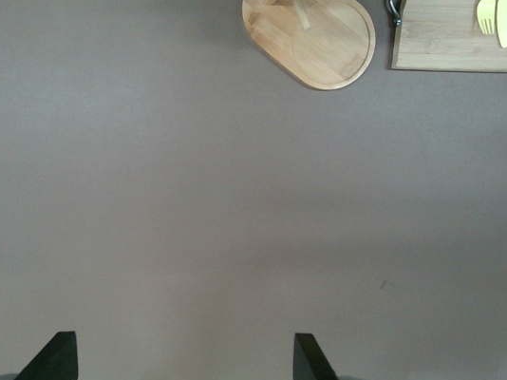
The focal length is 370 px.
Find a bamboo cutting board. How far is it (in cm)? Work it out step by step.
Location: (326, 55)
Edge pixels: (251, 37), (374, 37)
Size in the image = 374 - 251 = 123 px
True size ≈ 18.9 cm
Distance from the camera = focal length × true size / size in the image = 370 × 18.9 / 123 = 56.9 cm
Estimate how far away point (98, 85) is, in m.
0.576
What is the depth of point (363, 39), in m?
0.558
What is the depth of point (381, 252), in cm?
63.6
